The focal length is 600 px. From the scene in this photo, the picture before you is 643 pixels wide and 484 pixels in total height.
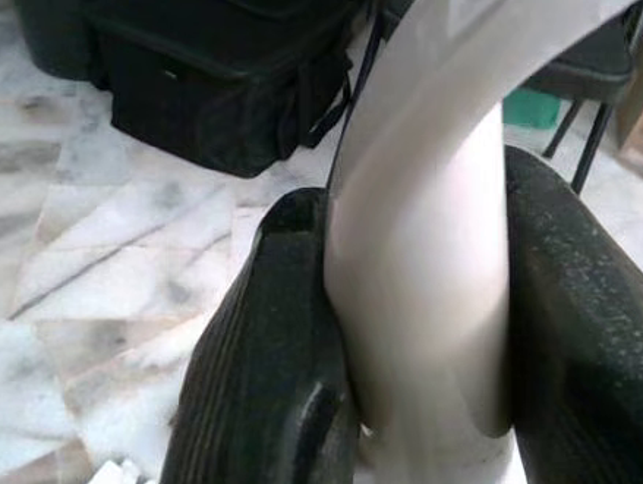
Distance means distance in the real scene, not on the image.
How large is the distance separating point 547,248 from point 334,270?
23mm

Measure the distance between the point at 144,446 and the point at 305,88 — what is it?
2.101 feet

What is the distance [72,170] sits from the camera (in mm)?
1050

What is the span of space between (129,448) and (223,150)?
1.702 ft

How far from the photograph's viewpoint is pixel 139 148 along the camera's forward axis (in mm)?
1113

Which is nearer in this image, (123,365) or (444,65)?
(444,65)

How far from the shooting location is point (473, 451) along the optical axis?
0.234 feet

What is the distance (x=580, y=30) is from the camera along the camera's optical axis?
7.9cm

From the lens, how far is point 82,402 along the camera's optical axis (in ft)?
2.572

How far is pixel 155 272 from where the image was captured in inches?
36.53

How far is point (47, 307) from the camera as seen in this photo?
868mm

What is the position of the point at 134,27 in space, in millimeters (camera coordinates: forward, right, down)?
(958, -307, -352)

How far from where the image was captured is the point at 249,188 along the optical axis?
3.532 ft

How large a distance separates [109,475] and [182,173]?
1.801ft

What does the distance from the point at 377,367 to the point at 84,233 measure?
971mm

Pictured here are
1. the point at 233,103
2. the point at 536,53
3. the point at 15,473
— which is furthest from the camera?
the point at 233,103

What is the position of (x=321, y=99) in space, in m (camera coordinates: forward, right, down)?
(1.164, 0.001, -0.286)

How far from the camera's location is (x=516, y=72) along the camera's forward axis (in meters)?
0.084

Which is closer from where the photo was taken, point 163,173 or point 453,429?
point 453,429

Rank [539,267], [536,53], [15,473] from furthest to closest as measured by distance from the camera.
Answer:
[15,473] > [536,53] > [539,267]

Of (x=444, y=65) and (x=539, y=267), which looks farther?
(x=444, y=65)

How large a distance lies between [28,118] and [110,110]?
148 millimetres

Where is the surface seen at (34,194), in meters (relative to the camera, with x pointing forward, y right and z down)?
(1.002, -0.480, -0.081)
